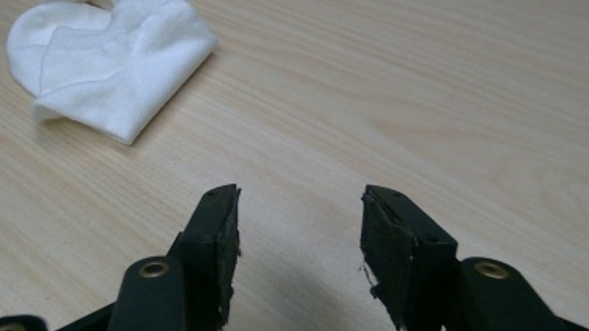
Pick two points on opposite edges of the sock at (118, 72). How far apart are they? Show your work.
True size ≈ 9.7 cm
Opposite edges: (11, 72), (193, 72)
Apparent size = 193 − 11 = 182 px
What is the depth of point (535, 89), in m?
0.188
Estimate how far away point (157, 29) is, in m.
0.175
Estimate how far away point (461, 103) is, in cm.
18.1
